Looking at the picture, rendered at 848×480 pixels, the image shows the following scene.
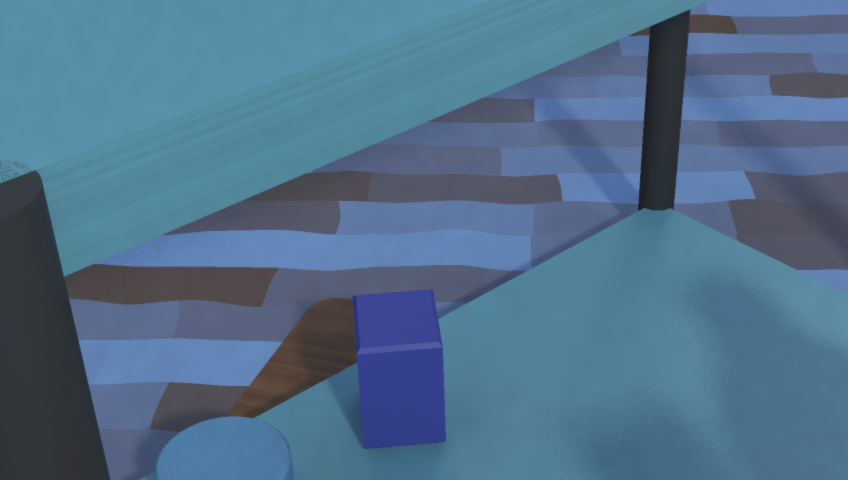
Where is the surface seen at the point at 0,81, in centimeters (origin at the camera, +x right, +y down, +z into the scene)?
(-5.9, -2.2, 17.6)

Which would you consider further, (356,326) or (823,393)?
(823,393)

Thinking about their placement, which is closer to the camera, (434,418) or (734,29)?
(434,418)

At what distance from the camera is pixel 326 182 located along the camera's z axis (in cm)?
62.2

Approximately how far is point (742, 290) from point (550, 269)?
77 millimetres

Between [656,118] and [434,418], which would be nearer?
[434,418]

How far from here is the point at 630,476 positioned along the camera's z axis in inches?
16.53

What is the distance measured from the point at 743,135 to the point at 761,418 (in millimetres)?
240

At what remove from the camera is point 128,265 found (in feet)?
1.857

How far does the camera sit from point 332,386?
464 millimetres

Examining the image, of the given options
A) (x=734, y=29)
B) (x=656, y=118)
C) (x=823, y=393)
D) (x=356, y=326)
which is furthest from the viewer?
(x=734, y=29)

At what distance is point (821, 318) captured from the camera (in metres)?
0.489

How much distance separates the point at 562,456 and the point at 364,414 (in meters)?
0.068

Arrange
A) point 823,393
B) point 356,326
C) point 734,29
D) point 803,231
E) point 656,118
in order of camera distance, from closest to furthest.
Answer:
point 356,326 < point 823,393 < point 656,118 < point 803,231 < point 734,29

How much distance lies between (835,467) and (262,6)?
11.72 inches

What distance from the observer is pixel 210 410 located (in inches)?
18.92

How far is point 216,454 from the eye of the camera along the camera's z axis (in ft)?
1.320

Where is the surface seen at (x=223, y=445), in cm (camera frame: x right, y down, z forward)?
(-6.4, 6.6, 40.6)

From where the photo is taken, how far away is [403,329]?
0.420 m

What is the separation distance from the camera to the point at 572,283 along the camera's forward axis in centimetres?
51.4

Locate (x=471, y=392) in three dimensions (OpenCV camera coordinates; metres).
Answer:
(0.017, 0.055, 0.459)

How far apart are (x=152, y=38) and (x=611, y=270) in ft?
1.169

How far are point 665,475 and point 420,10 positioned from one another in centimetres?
26.6
